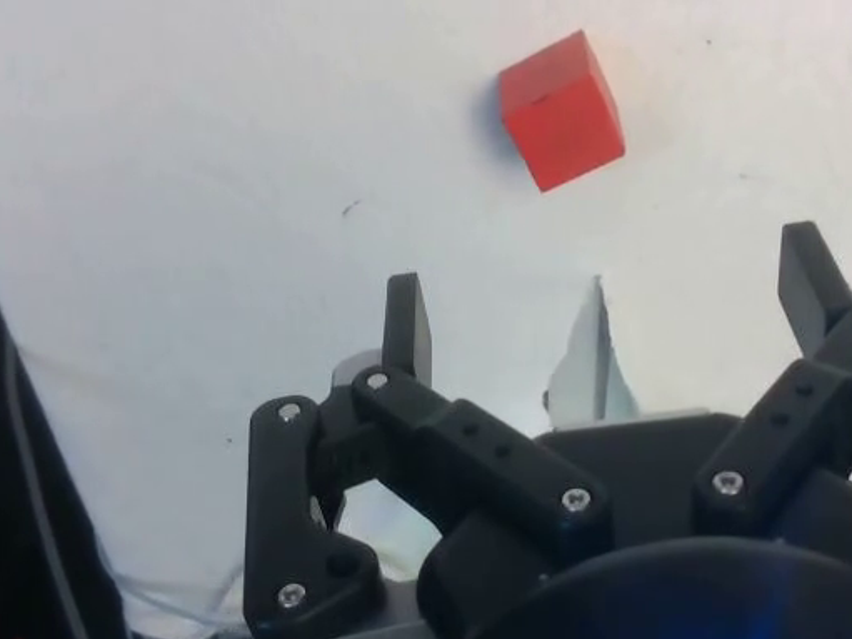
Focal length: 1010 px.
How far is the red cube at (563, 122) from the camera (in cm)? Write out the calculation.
Real size ≈ 6.9 cm
Edges: (530, 55), (589, 173)
Size in pixels = √((589 - 530)² + (173 - 55)²) = 132 px
Distance = focal length · real size / size in pixels = 1010 · 6.9 / 132 = 52.8 cm
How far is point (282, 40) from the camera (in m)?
0.531
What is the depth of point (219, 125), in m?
0.563
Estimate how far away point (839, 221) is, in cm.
59.8
